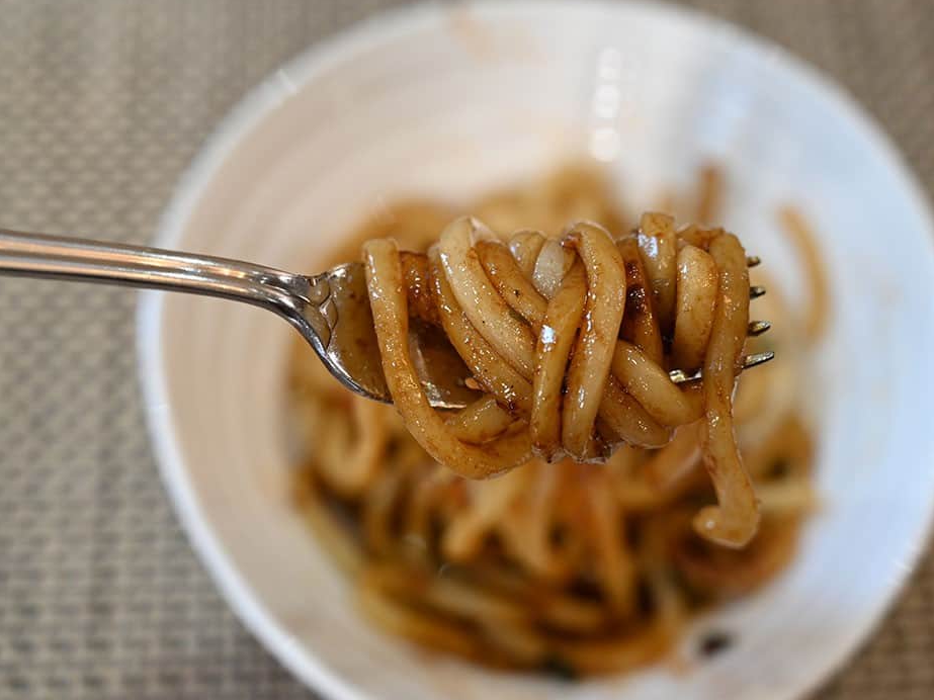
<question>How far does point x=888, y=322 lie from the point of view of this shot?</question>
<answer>From the lens, point x=888, y=322 is about 9.8 inches away.</answer>
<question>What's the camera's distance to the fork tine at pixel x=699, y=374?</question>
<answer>In this image, the depth of the fork tine at pixel x=699, y=374 is roughly 7.2 inches.</answer>
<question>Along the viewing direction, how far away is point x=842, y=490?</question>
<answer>The camera is separated from point x=842, y=490 by 9.7 inches.</answer>
